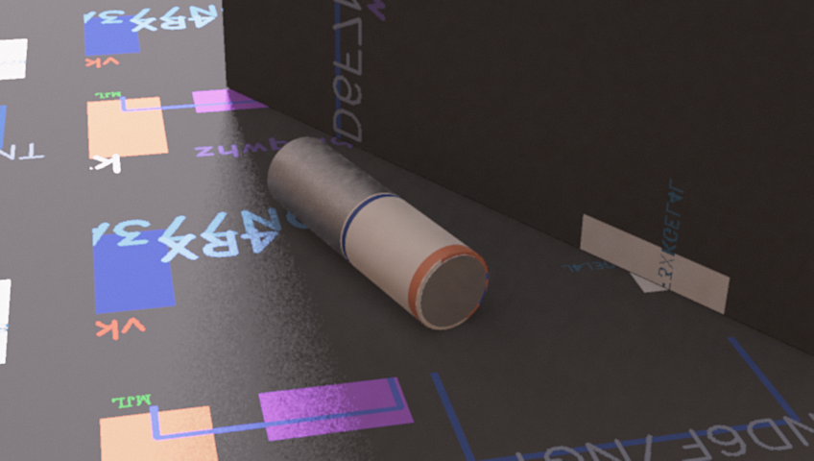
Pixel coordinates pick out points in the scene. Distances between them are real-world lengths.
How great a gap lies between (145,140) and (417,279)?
0.119 meters

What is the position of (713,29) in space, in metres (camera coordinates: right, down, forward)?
(0.060, -0.040, 0.256)

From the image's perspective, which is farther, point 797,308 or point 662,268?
point 662,268

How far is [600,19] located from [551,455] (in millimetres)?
95

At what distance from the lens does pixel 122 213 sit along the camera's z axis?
1.033 ft

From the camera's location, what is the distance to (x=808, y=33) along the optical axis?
242 mm

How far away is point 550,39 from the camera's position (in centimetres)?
28.7

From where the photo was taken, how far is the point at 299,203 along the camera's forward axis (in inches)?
11.77

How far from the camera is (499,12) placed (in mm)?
295

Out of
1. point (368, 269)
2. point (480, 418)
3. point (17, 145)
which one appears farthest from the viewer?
point (17, 145)

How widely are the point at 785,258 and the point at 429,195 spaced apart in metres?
0.096

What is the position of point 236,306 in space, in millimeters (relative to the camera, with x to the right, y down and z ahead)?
(-36, 16, 279)

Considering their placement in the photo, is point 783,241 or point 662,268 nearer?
point 783,241

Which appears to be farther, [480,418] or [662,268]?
[662,268]

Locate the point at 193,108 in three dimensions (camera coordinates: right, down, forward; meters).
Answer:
(-0.061, -0.035, 0.371)

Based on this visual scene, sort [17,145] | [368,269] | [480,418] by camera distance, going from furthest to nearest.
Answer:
[17,145]
[368,269]
[480,418]

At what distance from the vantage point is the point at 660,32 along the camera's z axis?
0.871 ft

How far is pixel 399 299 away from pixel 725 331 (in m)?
0.069

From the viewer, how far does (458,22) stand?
1.003 feet

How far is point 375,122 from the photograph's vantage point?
1.114 feet

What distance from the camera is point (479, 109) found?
0.310 m

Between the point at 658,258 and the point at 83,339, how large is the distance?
12.4 cm
